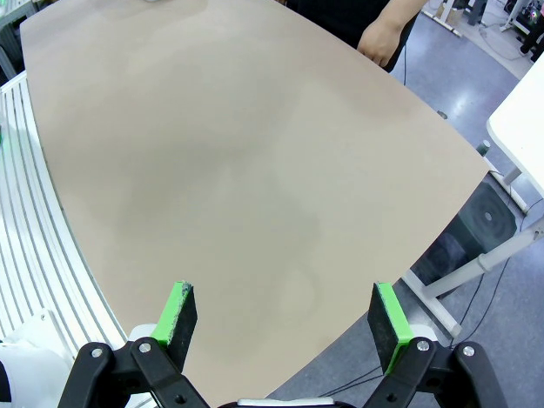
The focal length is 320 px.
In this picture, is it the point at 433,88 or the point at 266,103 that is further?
the point at 433,88

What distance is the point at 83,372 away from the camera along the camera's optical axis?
0.241 feet

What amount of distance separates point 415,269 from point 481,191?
45.5 centimetres

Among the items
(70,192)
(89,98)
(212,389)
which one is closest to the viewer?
(212,389)

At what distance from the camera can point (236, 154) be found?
1.424ft

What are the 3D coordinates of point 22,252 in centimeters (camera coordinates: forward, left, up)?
(48.6, 50.0, -9.4)

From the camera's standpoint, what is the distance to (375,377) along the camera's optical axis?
106.3 centimetres

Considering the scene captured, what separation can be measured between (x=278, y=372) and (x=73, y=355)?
0.361 m

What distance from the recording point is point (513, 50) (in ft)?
8.089

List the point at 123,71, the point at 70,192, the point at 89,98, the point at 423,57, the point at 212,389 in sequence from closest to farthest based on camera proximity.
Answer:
the point at 212,389
the point at 70,192
the point at 89,98
the point at 123,71
the point at 423,57

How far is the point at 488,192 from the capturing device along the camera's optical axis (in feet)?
3.291

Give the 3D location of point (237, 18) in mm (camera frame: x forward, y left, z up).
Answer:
(612, 76, 409)

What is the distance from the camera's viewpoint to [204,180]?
1.349ft

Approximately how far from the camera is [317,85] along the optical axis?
1.677 ft

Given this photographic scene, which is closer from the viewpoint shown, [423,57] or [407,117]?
[407,117]

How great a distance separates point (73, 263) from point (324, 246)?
1.435 feet

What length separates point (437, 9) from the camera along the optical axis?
2.498m

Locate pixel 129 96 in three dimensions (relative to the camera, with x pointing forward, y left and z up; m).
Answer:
(0.483, 0.245, 0.185)

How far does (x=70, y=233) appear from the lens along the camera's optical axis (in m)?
0.507

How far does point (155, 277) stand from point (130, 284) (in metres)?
0.032

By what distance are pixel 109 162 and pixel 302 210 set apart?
0.287 metres

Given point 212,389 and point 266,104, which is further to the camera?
point 266,104

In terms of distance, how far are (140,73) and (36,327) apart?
496mm
